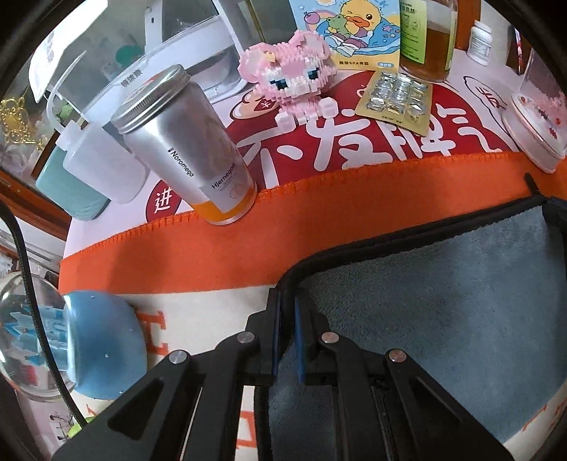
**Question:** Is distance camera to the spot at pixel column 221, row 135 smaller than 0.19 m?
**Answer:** yes

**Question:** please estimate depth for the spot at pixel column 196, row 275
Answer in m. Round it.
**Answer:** 0.16 m

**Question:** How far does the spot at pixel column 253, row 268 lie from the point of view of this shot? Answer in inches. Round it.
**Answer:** 6 in

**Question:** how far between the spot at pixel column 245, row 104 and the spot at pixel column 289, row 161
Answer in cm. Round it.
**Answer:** 12 cm

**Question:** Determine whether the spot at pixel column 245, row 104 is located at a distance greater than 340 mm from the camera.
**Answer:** no

